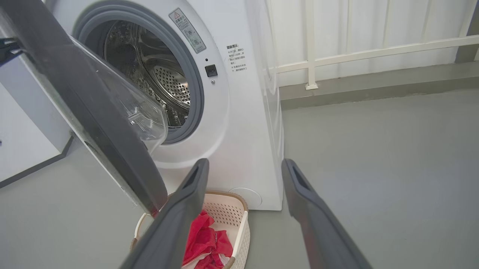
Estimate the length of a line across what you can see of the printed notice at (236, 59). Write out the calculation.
Physical span: about 4.6 cm
Edges: (234, 44), (238, 71)
Span in pixels = sqrt((238 - 234)^2 + (71 - 44)^2) = 27 px
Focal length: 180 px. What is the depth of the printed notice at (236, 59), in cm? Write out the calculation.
Distance = focal length * physical span / span in pixels = 180 * 4.6 / 27 = 30.7 cm
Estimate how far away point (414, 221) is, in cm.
44.3
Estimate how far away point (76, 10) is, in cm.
33.9
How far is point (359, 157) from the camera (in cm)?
67.7
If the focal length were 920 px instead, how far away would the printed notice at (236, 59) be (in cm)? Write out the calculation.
Distance = focal length * physical span / span in pixels = 920 * 4.6 / 27 = 156.7 cm
